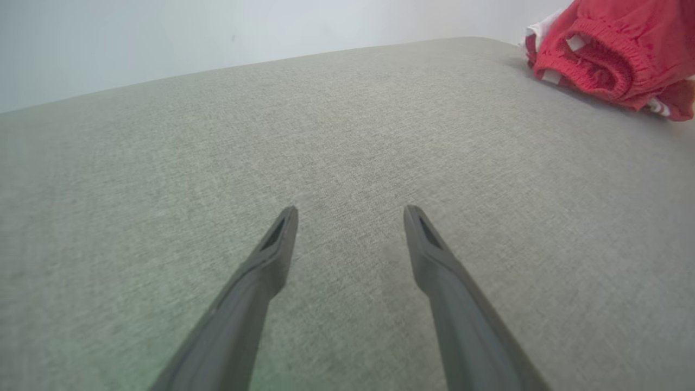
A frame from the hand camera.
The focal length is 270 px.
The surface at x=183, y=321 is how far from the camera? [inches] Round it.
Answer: About 4 inches.
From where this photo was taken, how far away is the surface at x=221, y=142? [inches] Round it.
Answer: 7 inches from the camera.
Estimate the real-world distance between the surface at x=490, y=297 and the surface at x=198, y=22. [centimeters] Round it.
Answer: ~54 centimeters
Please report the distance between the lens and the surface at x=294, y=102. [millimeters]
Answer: It's 222 millimeters away.
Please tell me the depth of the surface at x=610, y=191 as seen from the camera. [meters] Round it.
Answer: I'd say 0.18 meters.
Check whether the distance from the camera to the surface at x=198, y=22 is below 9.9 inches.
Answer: No
